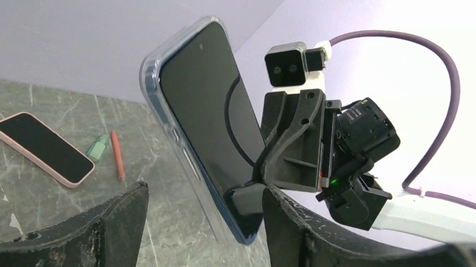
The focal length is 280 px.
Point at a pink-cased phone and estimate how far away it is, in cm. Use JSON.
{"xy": [42, 148], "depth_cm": 44.3}
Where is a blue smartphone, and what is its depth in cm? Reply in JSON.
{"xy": [208, 108], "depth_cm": 15.6}
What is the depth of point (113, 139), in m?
0.599
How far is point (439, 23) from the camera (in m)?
0.673
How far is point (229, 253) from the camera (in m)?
0.637
